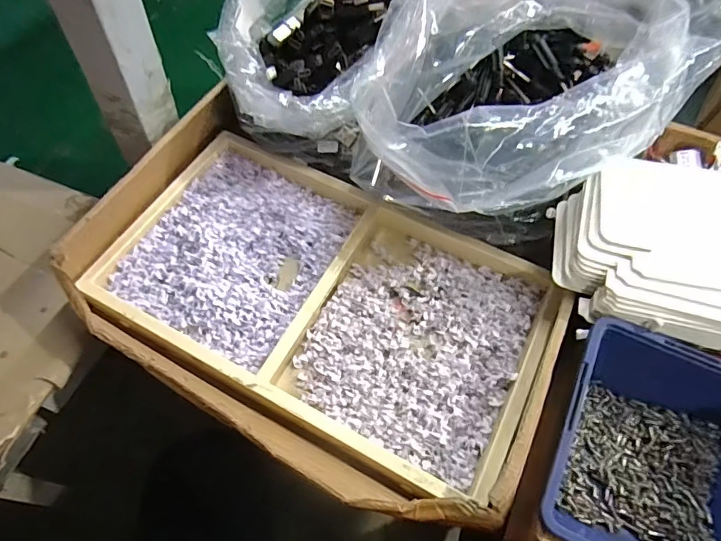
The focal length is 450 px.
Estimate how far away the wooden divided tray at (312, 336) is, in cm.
34.7
